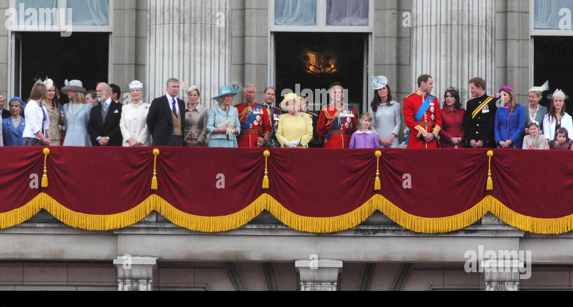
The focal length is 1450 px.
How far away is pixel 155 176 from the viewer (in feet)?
89.0

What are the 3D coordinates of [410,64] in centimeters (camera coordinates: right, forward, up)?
(274, 3211, 197)

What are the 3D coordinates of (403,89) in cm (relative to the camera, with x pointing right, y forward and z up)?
(262, 3241, 144)

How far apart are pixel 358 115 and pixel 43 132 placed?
7634 mm

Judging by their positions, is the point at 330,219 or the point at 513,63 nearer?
the point at 330,219

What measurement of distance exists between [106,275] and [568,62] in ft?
38.2

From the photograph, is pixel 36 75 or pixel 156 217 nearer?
pixel 156 217

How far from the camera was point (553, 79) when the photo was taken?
1287 inches

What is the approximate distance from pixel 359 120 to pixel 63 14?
25.9 ft

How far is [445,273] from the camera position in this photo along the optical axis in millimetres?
28551

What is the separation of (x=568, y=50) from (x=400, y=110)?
18.5 feet

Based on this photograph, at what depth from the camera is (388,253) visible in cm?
2717

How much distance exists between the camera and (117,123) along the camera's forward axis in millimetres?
28642

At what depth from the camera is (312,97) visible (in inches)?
1287

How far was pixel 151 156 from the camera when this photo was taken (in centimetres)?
2721

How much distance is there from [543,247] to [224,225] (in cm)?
602

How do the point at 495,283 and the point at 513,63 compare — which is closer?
the point at 495,283

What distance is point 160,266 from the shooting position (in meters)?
28.4

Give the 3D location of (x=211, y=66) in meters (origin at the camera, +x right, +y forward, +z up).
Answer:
(-1.56, 30.29, 1.82)

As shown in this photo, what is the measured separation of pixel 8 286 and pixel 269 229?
17.6 ft
